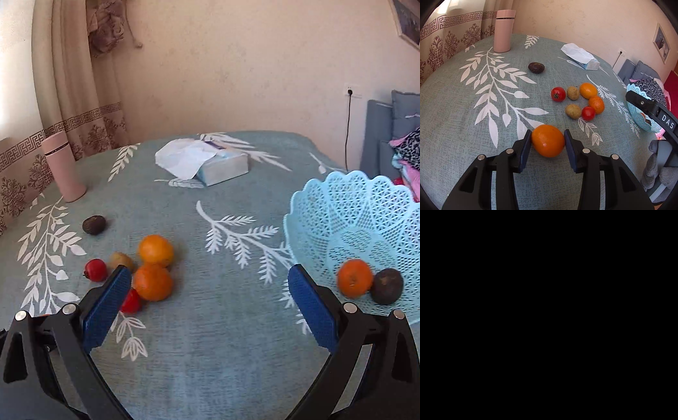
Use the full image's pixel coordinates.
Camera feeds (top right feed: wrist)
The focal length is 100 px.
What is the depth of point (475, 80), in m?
0.169
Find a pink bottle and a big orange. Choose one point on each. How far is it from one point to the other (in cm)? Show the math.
Pink bottle: at (504, 31), depth ≈ 23.3 cm
Big orange: at (548, 140), depth ≈ 10.1 cm
Gap in the image plane ≈ 31.6 cm
Depth gap = 23.3 - 10.1 = 13.2 cm
Straight-line distance = sqrt(gap in the image plane^2 + depth gap^2) = sqrt(31.6^2 + 13.2^2) = 34.2 cm
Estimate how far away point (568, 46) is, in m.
0.323
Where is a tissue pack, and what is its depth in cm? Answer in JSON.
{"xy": [581, 56], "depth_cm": 32.0}
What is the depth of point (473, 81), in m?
0.165
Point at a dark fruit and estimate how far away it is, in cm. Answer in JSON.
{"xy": [536, 67], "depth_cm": 22.4}
